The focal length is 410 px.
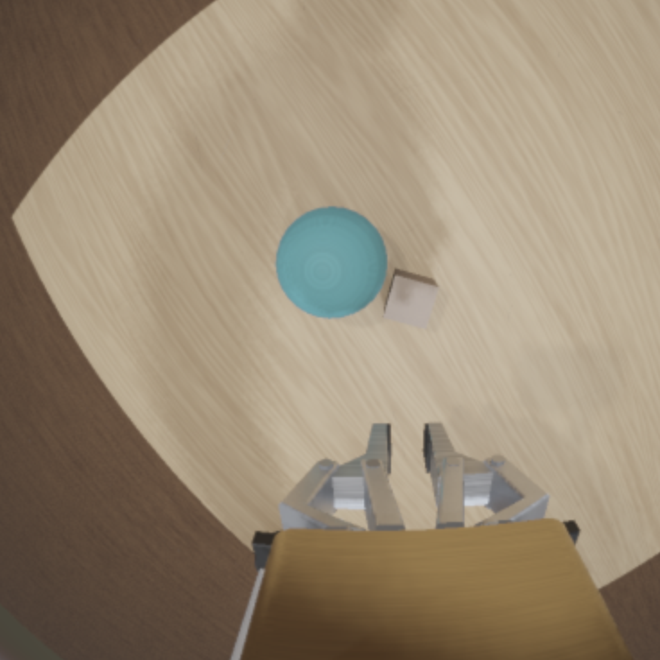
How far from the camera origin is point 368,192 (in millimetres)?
255

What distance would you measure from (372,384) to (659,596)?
2156 mm

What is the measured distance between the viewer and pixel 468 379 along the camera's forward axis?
0.932 feet

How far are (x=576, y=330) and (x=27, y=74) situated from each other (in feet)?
5.27

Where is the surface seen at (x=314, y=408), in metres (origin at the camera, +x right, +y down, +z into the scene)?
(-0.012, 0.060, 0.309)

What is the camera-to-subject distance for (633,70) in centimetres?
19.3

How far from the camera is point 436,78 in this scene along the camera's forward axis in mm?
225

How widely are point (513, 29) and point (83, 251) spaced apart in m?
0.38

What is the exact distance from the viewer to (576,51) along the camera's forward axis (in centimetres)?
19.9

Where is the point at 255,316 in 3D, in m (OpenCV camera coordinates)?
(-0.054, -0.009, 0.294)

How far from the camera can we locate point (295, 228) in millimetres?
218

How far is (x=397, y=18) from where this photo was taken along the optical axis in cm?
21.5

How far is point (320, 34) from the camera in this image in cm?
22.7

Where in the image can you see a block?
[409, 298]

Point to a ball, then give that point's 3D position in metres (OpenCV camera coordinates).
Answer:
(330, 262), at (0.000, -0.034, 0.207)
